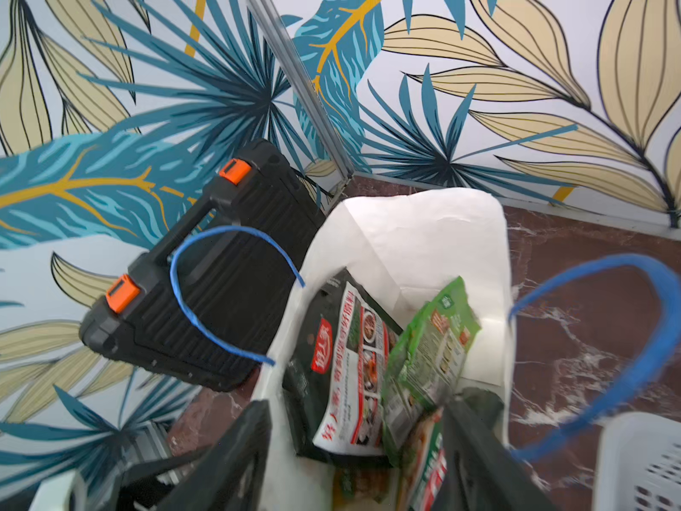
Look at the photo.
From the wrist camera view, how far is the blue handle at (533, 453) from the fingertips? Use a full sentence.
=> Measured at the fingertips, my distance to the blue handle at (533, 453) is 38.6 cm.
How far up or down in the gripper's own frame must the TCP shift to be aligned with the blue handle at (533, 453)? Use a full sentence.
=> The gripper's vertical error to the blue handle at (533, 453), expressed in its own frame, is 27.8 cm down.
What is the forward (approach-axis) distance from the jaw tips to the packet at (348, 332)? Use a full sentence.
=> The forward offset of the packet at (348, 332) from the gripper's fingertips along the gripper's axis is 19.6 cm.
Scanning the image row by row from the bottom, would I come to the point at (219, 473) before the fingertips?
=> Yes.
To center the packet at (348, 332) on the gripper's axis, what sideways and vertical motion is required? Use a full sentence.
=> Aligning the claw with the packet at (348, 332) in the gripper frame takes 0.9 cm left and 14.0 cm down.
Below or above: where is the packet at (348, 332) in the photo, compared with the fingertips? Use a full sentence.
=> The packet at (348, 332) appears above the fingertips in the photo.
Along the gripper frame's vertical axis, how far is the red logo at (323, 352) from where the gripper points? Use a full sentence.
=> The gripper's vertical error to the red logo at (323, 352), expressed in its own frame, is 12.5 cm down.
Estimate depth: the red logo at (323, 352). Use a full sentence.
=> In this image, the depth of the red logo at (323, 352) is roughly 28.8 cm.
